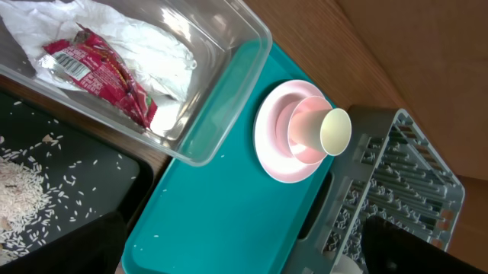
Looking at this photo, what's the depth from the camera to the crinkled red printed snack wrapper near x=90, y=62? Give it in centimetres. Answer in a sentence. Along the camera's viewing axis, the crinkled red printed snack wrapper near x=90, y=62 is 24.6 centimetres out.
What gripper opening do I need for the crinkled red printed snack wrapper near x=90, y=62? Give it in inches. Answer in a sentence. The physical width of the crinkled red printed snack wrapper near x=90, y=62 comes out to 1.9 inches.
